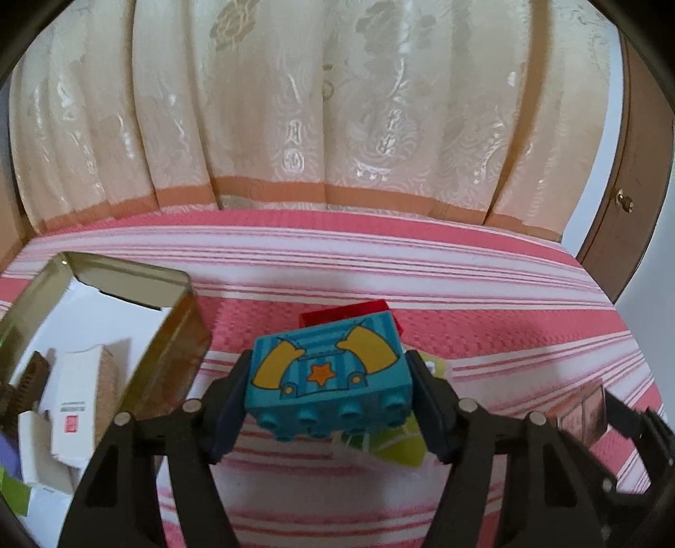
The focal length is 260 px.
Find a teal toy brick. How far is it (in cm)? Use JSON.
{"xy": [317, 381], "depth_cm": 8.9}
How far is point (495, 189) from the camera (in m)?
0.329
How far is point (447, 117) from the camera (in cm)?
26.1
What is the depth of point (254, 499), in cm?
9.4
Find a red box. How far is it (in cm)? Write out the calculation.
Pixel: (324, 312)
Endpoints: (299, 321), (387, 304)
Size in the image = √((387 − 299)² + (321 − 304)²) = 90 px
True size ≈ 6.3 cm
Distance = focal length × true size ÷ size in the image = 260 × 6.3 ÷ 90 = 18.2 cm
